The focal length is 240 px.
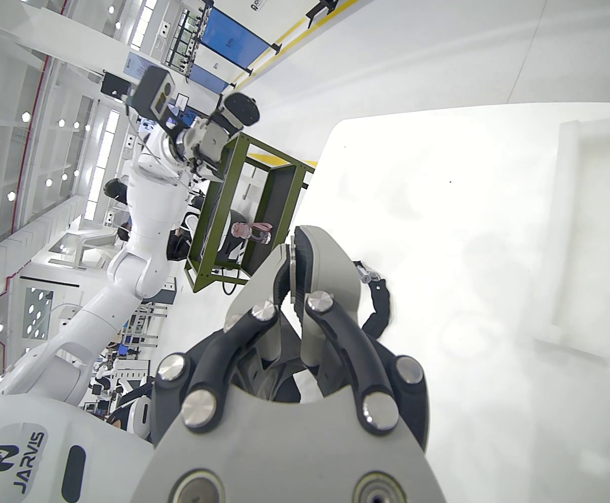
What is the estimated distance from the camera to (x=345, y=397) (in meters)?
0.06

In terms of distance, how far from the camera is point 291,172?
1227mm

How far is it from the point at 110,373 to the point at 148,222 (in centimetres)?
472.2

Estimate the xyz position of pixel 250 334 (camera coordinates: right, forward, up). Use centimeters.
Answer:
(-1.9, 7.9, -2.7)

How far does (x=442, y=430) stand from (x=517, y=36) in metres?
1.48

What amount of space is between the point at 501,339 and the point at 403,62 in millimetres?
1711

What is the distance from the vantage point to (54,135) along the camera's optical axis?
371.0cm

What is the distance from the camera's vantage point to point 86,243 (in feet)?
14.84

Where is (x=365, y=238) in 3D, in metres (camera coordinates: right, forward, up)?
(0.128, 0.543, 0.029)

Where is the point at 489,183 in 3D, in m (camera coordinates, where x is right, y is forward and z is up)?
(0.282, 0.363, 0.104)

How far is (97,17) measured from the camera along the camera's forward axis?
3.35 meters

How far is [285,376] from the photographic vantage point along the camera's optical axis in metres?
0.92

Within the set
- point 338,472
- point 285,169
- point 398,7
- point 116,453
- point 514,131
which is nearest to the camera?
point 338,472

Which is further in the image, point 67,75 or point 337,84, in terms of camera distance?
point 67,75

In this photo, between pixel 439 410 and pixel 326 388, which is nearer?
pixel 326 388

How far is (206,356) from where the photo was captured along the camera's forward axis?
72 millimetres

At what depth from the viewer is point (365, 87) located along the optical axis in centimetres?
164.1

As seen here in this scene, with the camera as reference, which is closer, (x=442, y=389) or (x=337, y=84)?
(x=442, y=389)

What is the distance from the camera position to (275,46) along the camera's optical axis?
3.17m

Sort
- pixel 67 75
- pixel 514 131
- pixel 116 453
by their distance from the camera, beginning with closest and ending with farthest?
1. pixel 116 453
2. pixel 514 131
3. pixel 67 75

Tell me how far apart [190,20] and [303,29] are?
8.746 feet

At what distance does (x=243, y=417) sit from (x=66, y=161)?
6.58 m

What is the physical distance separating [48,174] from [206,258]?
5385 mm
